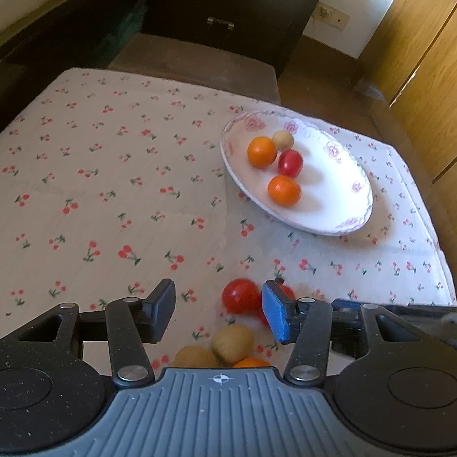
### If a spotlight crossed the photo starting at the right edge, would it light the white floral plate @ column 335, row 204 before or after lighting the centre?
before

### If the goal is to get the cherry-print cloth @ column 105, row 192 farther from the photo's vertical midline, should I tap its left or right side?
right

